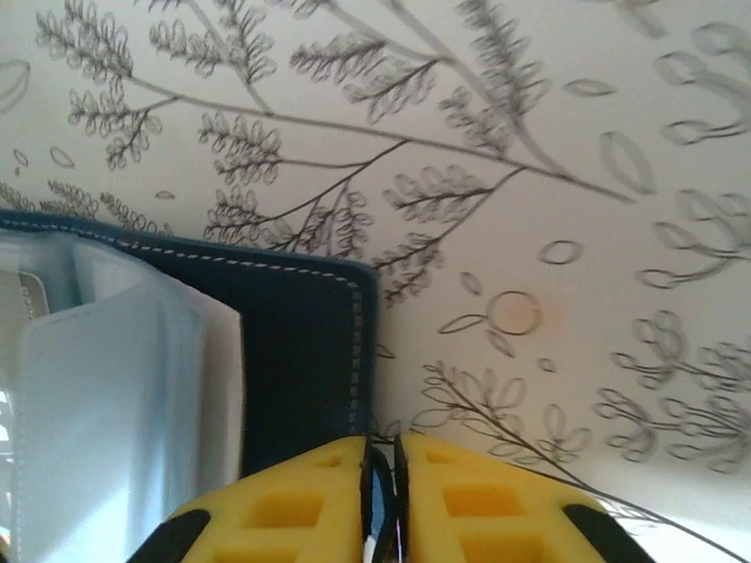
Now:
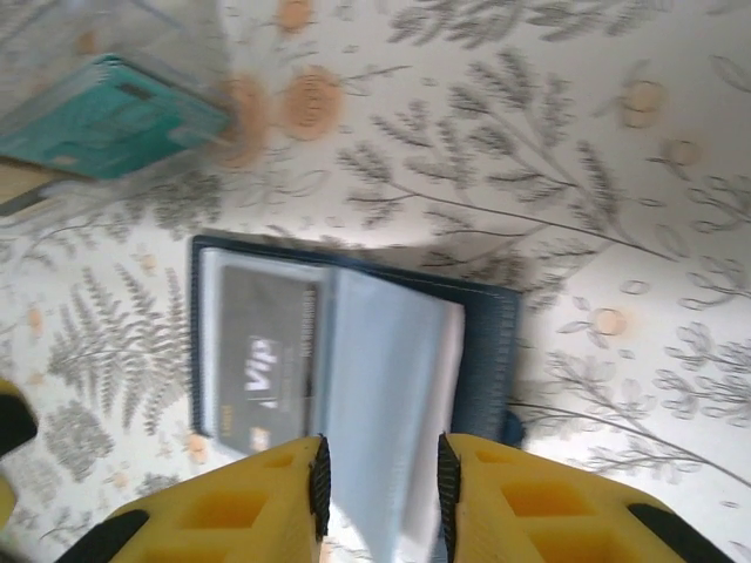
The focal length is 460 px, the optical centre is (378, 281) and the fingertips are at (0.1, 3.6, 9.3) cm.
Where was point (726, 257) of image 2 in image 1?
[721, 189]
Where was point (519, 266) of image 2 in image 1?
[364, 222]
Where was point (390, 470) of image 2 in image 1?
out of view
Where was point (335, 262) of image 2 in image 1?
[74, 229]
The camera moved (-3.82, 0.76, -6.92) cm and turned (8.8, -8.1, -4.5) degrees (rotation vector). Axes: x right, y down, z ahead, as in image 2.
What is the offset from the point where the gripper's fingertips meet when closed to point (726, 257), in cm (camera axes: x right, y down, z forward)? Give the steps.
Same point in image 1: (721, 189)
Lens distortion: small
With the camera's turn undone = (721, 189) rotated by (-8.8, 8.1, 4.5) degrees = (832, 287)
Parallax in x = 832 - 726 = 106 px
Pixels from centre = 832 - 378 = 454 px
Depth = (focal length * move right - pixels from centre * move ahead) / parallax = (460 * (-3.82) - 454 * (-6.92)) / 106 = (-1757.2 - (-3141.68)) / 106 = 1384.48 / 106 = 13.1 cm
Right of the camera ≈ 10.1 cm
Down from the camera ≈ -0.7 cm
From the fingertips = (right, down, depth) - fingertips = (10.1, -0.7, 13.1) - (0.1, 3.6, 9.3) = (10.0, -4.3, 3.8) cm
Would the fingertips close on that exact spot? no
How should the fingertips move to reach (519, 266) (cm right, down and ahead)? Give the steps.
Same point in image 1: (364, 222)
Lens distortion: small
With the camera's turn undone = (364, 222) rotated by (-8.8, 8.1, 4.5) degrees = (431, 295)
Parallax in x = 431 - 519 = -88 px
Pixels from centre = 431 - 378 = 53 px
Depth = (focal length * move right - pixels from centre * move ahead) / parallax = (460 * (-3.82) - 53 * (-6.92)) / (-88) = (-1757.2 - (-366.76)) / (-88) = -1390.44 / (-88) = 15.8 cm
Right of the camera = (x - centre x) * depth / focal length = (519 - 378) * 15.8 / 460 = 4.8 cm
Down from the camera = (y - centre y) * depth / focal length = (266 - 281) * 15.8 / 460 = -0.5 cm
From the fingertips = (right, down, depth) - fingertips = (4.8, -0.5, 15.8) - (0.1, 3.6, 9.3) = (4.7, -4.1, 6.5) cm
Would the fingertips close on that exact spot? no
